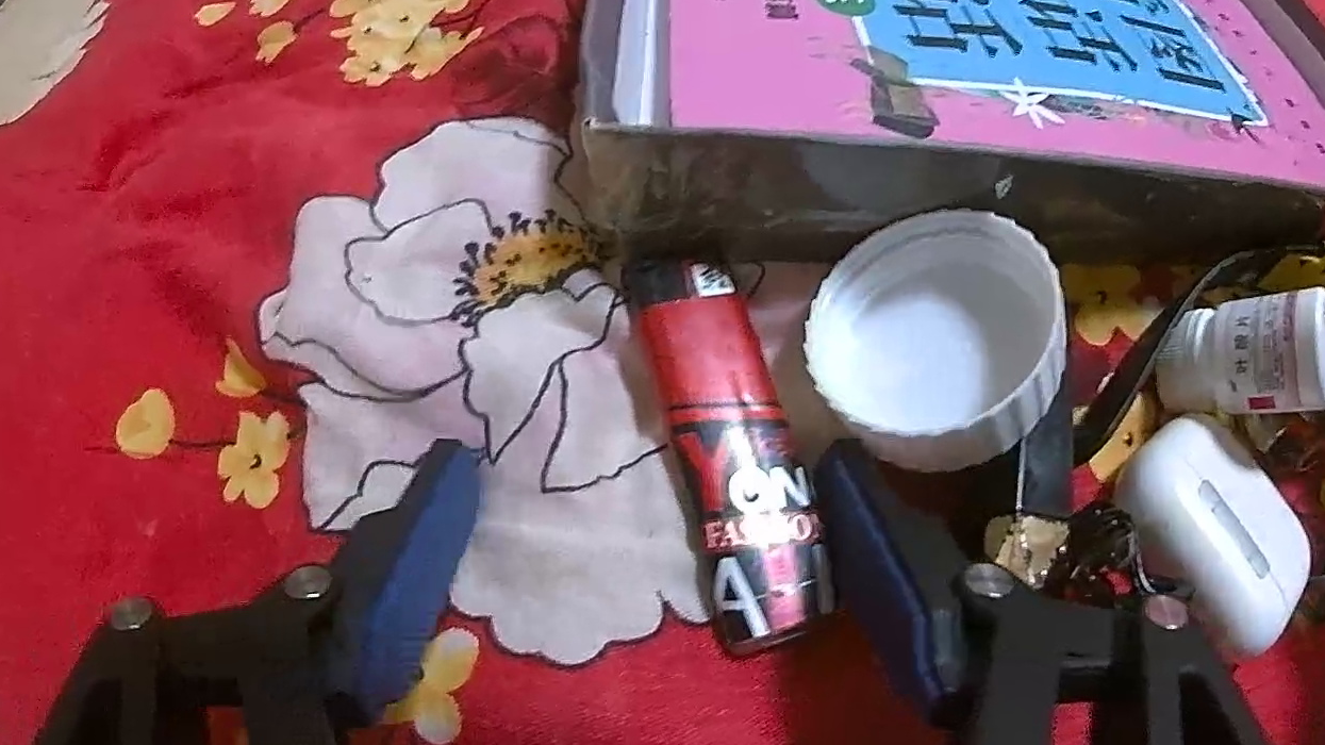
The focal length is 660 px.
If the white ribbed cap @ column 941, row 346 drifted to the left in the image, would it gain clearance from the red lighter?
No.
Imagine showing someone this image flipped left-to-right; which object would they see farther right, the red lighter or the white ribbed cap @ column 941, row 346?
The red lighter.
